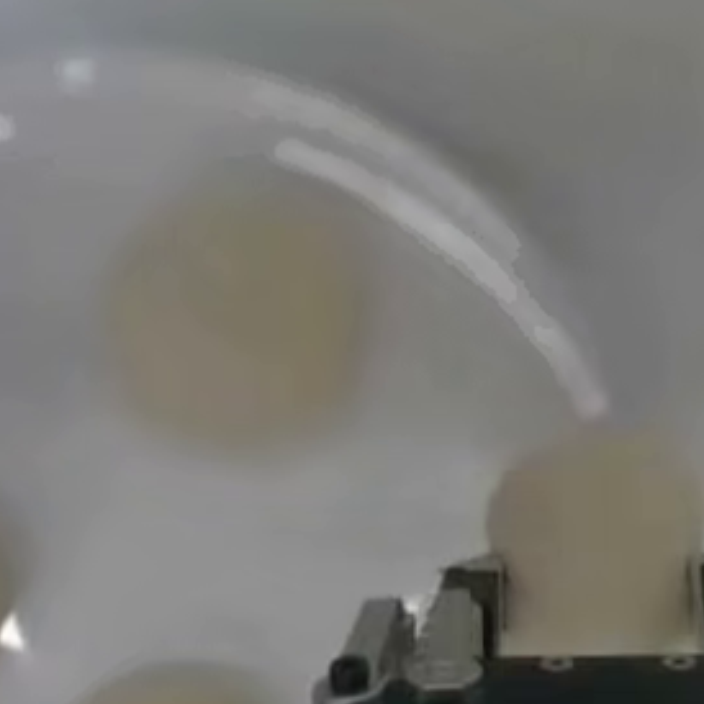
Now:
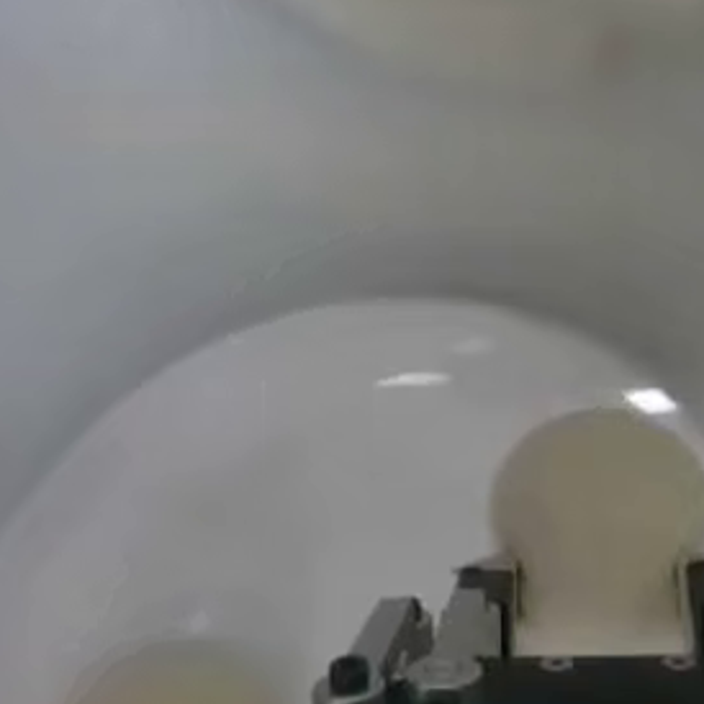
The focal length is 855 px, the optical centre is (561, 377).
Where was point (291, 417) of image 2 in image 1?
[25, 187]
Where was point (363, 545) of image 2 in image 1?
[118, 350]
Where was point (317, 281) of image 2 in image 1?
[66, 32]
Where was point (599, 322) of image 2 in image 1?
[417, 116]
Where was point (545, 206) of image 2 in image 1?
out of view
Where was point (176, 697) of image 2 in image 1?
out of view
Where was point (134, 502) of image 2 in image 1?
out of view
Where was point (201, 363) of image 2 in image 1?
out of view
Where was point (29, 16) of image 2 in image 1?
out of view
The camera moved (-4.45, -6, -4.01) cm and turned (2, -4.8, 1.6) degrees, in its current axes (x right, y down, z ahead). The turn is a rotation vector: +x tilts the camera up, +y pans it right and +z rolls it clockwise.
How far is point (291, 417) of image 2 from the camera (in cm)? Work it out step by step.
In image 1: (25, 187)
Lens distortion: small
Without the rotation = (25, 187) rotated by (-2, 4.8, -1.6) degrees = (119, 239)
Shift in y = 239 − 417 = -178 px
Pixels from centre = 239 − 377 = -138 px
Depth = (focal length × move down − pixels from centre × move ahead) / shift = (855 × (-6) − (-138) × (-4.01)) / (-178) = (-5130 − 553.38) / (-178) = -5683.38 / (-178) = 31.9 cm
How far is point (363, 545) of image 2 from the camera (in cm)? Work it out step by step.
In image 1: (118, 350)
Lens distortion: small
Without the rotation = (118, 350) rotated by (-2, 4.8, -1.6) degrees = (205, 391)
Shift in x = 205 − 363 = -158 px
Pixels from centre = 205 − 561 = -356 px
Depth = (focal length × move right − pixels from centre × move ahead) / shift = (855 × (-4.45) − (-356) × (-4.01)) / (-158) = (-3804.75 − 1427.56) / (-158) = -5232.31 / (-158) = 33.1 cm
